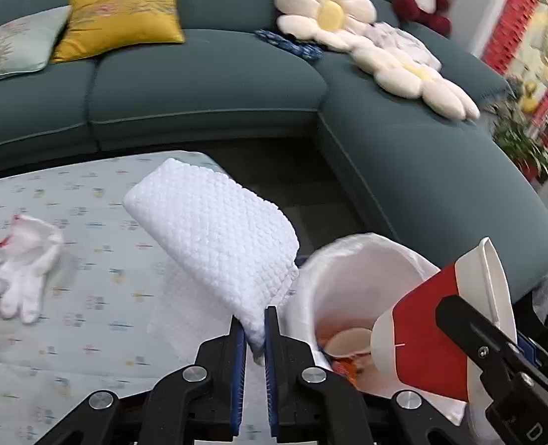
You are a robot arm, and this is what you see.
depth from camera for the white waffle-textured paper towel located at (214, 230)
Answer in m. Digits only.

0.117

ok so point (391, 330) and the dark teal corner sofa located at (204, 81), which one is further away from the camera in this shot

dark teal corner sofa located at (204, 81)

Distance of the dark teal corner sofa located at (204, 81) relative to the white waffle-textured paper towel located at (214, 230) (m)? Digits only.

0.744

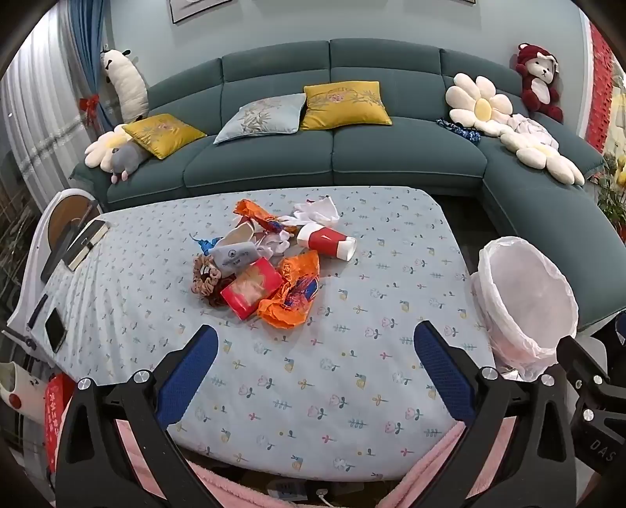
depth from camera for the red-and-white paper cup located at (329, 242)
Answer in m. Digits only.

0.387

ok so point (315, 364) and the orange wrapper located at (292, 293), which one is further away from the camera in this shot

orange wrapper located at (292, 293)

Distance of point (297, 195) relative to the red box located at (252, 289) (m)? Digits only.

0.300

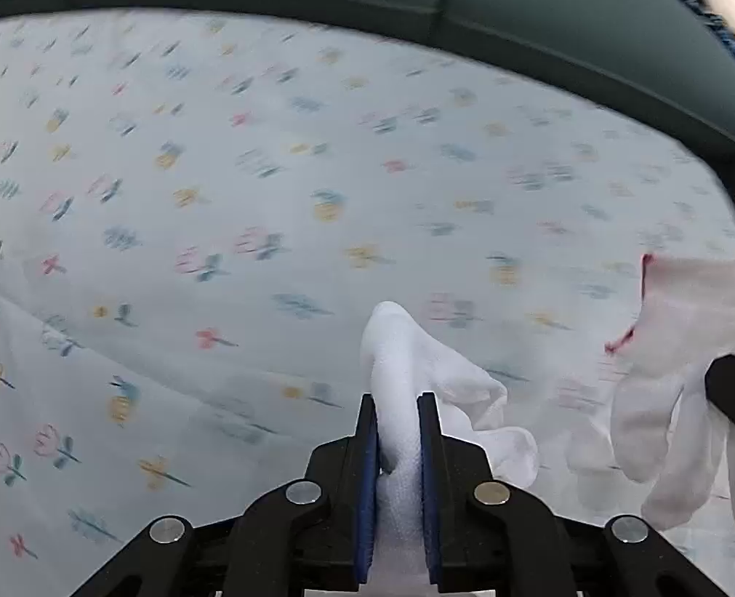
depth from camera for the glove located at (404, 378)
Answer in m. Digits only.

0.110

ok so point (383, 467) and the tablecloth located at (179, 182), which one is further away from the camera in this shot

tablecloth located at (179, 182)

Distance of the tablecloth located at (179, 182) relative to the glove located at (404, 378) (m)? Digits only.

0.172

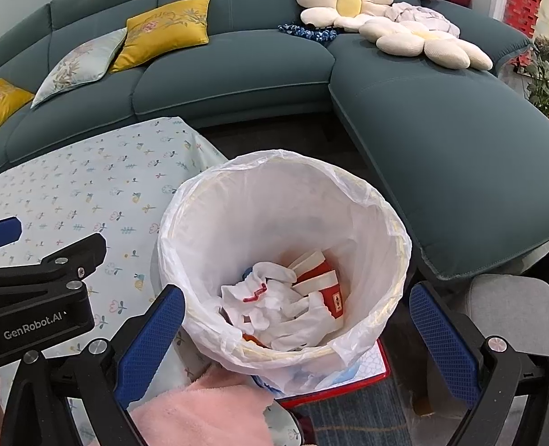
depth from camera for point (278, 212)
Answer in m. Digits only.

0.403

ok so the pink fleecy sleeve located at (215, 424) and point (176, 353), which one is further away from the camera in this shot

point (176, 353)

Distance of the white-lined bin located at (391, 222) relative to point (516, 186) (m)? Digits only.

0.364

